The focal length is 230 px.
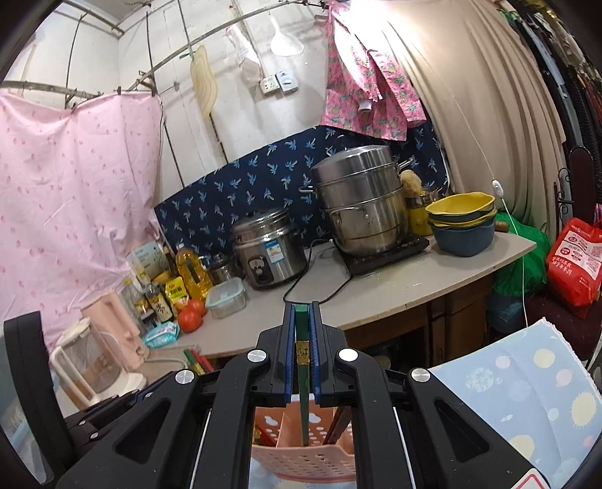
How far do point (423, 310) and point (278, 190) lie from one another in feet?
2.52

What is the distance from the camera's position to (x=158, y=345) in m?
0.65

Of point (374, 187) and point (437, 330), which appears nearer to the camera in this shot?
point (374, 187)

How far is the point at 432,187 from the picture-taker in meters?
0.81

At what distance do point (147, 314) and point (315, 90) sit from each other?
1298 millimetres

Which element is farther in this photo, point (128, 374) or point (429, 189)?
point (429, 189)

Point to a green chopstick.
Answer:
[303, 395]

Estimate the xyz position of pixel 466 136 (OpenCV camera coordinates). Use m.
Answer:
(0.727, -0.515, 0.748)

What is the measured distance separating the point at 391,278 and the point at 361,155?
1.203ft

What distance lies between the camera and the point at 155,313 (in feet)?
2.63

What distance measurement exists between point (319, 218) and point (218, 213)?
49.2 centimetres

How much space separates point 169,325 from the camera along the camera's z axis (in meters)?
0.75

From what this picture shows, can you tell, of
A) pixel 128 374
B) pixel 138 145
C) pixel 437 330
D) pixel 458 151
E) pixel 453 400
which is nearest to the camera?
pixel 453 400

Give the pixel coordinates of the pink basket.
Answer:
[301,460]

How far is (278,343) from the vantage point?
0.09 meters

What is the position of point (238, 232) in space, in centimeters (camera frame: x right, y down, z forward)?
(-23.2, -7.3, 82.1)

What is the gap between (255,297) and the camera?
84.8 cm

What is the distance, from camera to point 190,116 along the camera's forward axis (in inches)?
39.90

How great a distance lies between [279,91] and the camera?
38.54 inches
